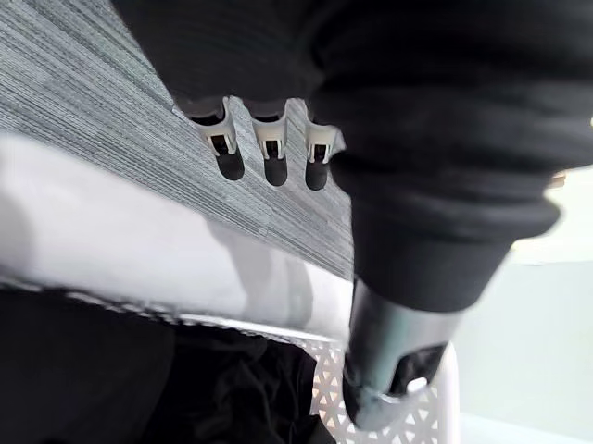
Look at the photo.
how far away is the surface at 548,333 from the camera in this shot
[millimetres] Close to 986 mm.
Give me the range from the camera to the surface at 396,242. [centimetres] That's 6.2 cm.
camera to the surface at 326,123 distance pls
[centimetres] The camera is 6.4 cm from the surface at 326,123.
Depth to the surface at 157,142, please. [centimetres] That's 60.3 cm.
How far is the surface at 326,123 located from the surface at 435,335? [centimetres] About 6.2 cm.
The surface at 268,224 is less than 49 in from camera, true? Yes.
